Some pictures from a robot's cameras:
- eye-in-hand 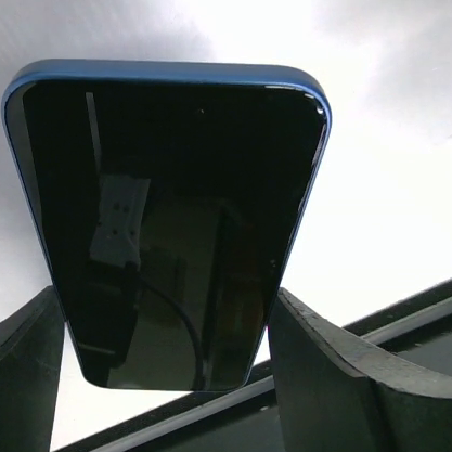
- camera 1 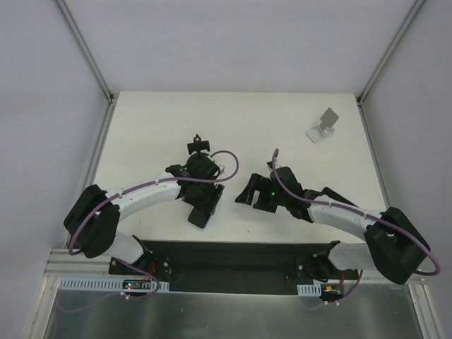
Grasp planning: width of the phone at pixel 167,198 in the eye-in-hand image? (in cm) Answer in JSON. {"answer_cm": 6.8}
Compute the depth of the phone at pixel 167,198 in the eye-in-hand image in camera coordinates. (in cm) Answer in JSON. {"answer_cm": 10.3}
